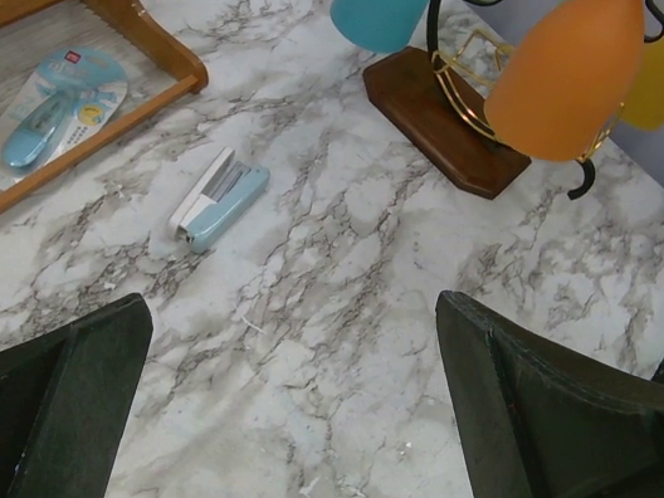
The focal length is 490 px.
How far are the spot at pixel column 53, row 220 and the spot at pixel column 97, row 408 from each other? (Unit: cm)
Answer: 34.5 cm
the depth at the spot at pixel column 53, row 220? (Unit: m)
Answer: 0.401 m
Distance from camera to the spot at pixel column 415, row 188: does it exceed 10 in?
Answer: Yes
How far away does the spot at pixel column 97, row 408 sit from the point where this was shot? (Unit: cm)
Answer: 11.1 cm
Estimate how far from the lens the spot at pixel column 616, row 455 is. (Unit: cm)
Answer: 6.4 cm
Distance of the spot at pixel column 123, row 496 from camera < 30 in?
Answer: Yes
